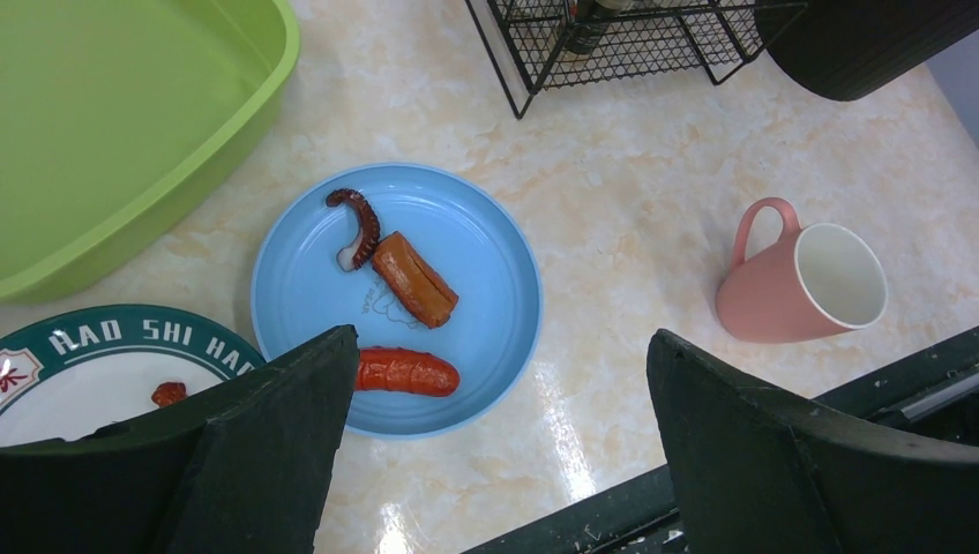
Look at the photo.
Prompt: How far should the end effector advance along its axis to be level with the blue plate at (x=460, y=230), in centimetres? Use a full sentence.
Response: The gripper's remaining advance to be level with the blue plate at (x=460, y=230) is 20.1 centimetres.

Prompt: Fingertips: closer than 50 centimetres to the green tub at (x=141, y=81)?
Response: Yes.

Prompt: How far am I from the red sausage at (x=398, y=369), measured at the fingertips, in centimetres? Use a full sentence.
Response: Right now, the red sausage at (x=398, y=369) is 19.2 centimetres from the gripper tips.

Prompt: How far am I from the pink mug, measured at the fingertips, in centimetres? Use a full sentence.
Response: Right now, the pink mug is 28.7 centimetres from the gripper tips.

Prompt: Figure out whether the blue plate at (x=460, y=230) lies left or right of the hand. Use a full sentence.
Response: The blue plate at (x=460, y=230) lies to the gripper's left.

